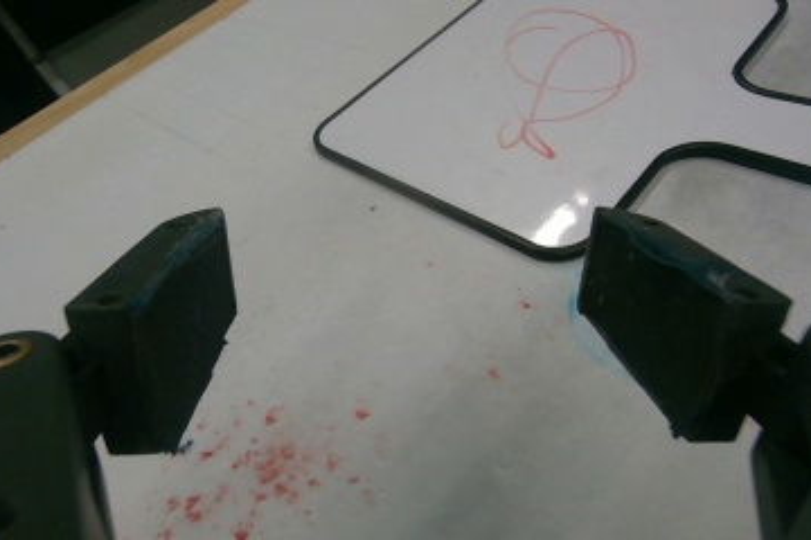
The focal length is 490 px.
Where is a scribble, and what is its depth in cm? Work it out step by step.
Position in the image: (571, 52)
Edges: (507, 80), (621, 89)
Size in pixels = √((621 - 507)² + (89 - 80)²) = 114 px
True size ≈ 5.5 cm
Depth = focal length · true size / size in pixels = 490 · 5.5 / 114 = 23.6 cm
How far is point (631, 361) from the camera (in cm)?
9.3
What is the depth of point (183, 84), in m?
0.35
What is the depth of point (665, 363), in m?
0.08
